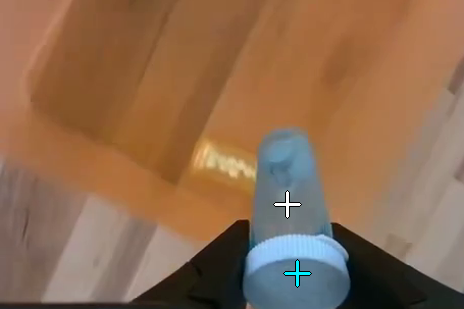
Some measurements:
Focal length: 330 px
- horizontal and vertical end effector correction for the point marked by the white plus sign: 0 cm left and 2 cm up
